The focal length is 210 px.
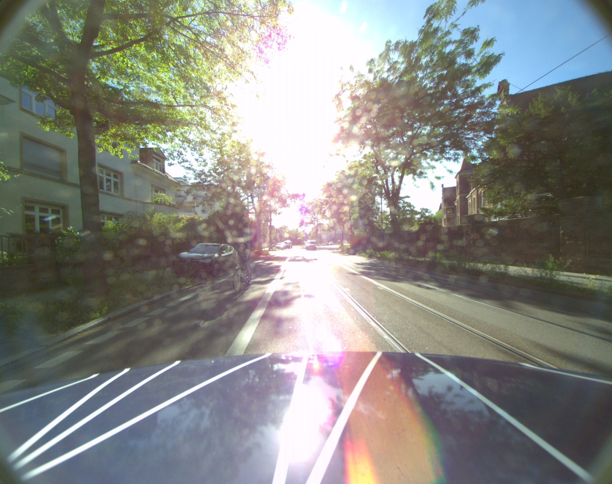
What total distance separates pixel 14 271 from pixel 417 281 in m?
13.4

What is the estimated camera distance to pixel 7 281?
20.0ft

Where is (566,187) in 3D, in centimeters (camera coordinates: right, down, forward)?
(1552, -339, 1288)

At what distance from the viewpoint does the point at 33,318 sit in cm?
446

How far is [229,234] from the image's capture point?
91.0 ft

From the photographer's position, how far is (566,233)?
8.21 meters

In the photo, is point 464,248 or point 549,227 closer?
point 549,227

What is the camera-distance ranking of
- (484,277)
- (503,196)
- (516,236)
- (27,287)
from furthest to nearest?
(503,196) > (516,236) > (484,277) > (27,287)

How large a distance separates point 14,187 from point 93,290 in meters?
10.6

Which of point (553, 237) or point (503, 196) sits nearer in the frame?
point (553, 237)

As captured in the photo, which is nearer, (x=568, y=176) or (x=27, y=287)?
(x=27, y=287)

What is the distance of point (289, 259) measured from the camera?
20.6 m

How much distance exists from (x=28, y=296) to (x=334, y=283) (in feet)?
32.2

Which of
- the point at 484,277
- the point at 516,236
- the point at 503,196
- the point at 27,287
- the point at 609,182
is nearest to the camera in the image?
the point at 27,287

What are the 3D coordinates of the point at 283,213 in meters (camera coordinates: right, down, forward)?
(-4.51, -5.83, 41.28)

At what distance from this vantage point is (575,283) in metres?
7.02

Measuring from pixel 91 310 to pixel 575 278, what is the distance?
14694mm

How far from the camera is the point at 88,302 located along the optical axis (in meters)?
5.14

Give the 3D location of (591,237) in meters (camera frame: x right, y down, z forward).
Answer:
(10.03, -0.24, 7.57)

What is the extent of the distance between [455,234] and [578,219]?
6341 millimetres

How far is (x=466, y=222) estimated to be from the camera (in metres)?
13.0

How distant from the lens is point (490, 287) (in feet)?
24.2

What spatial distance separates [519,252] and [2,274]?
61.9 feet
